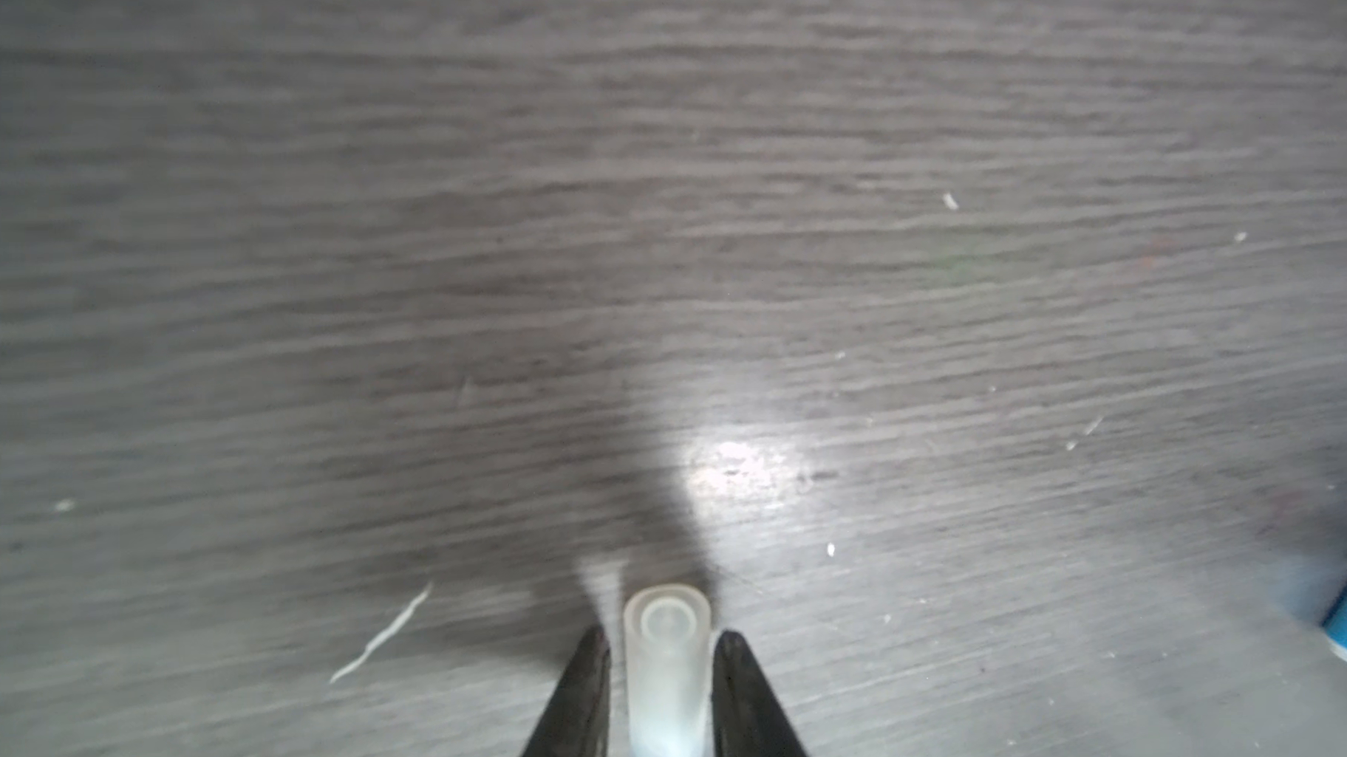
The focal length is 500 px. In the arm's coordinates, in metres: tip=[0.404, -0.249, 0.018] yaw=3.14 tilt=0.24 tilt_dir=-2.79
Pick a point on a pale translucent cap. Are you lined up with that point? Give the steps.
Pale translucent cap: at (666, 612)
Spot straight below the gripper: (653, 668)
Error right in the image ≈ 0.003 m
Error up in the image ≈ 0.011 m
Image right, in the arm's axes = (cos(yaw), sin(yaw)) = (cos(3.14), sin(3.14)) = (-1.000, 0.002)
Image up, in the arm's axes = (-sin(yaw), cos(yaw)) = (-0.002, -1.000)
Move = error right × image right + error up × image up = 0.003 × (-1.000, 0.002) + 0.011 × (-0.002, -1.000) = (-0.003, -0.011) m
Goal = tip + move = (0.404, -0.249) + (-0.003, -0.011) = (0.401, -0.260) m
Length of the move = √((-0.003)² + (-0.011)²) = 0.011 m
Lined up (within 0.02 m)? 0.011 < 0.02, so yes
